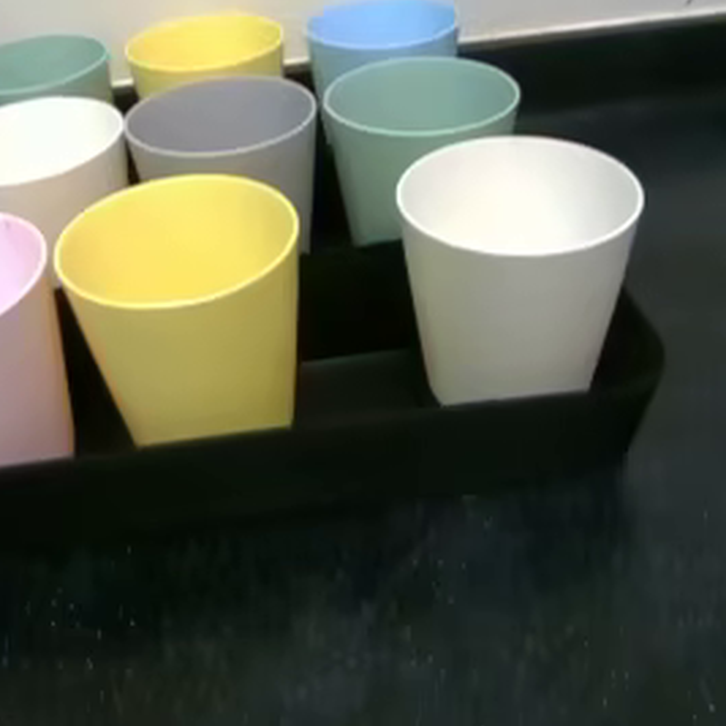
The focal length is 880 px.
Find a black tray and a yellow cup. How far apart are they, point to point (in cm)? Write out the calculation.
Black tray: pixel (373, 447), depth ≈ 27.4 cm
Yellow cup: pixel (175, 254), depth ≈ 30.1 cm
Gap across the image ≈ 8.9 cm
Depth gap = 30.1 - 27.4 = 2.7 cm
Straight-line distance = √(gap across the image² + depth gap²) = √(8.9² + 2.7²) = 9.3 cm
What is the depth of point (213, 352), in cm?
25.3
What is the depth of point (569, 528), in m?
0.272
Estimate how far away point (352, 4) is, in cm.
45.9
